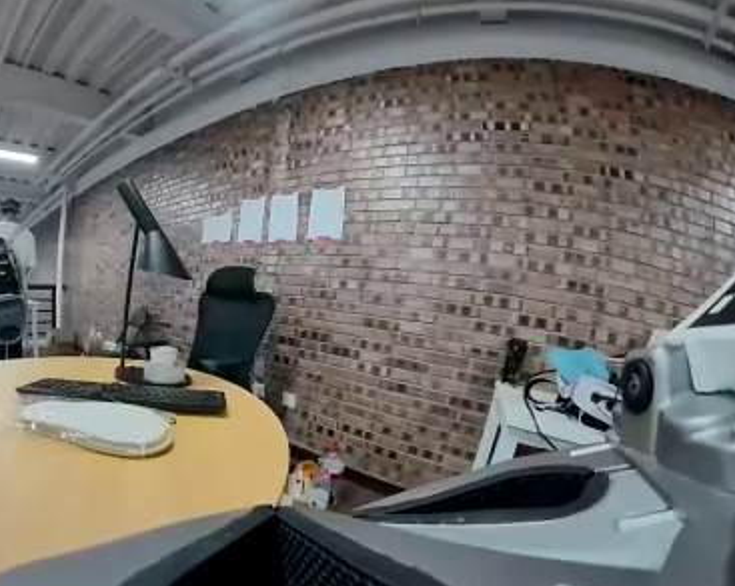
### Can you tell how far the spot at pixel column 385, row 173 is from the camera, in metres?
1.727m

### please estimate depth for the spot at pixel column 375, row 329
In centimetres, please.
166.3cm

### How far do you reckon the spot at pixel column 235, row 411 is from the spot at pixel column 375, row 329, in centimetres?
114.7cm

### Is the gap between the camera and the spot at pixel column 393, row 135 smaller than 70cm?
no

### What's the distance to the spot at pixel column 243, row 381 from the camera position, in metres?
1.316m

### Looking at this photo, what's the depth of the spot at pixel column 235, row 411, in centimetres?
56.3cm

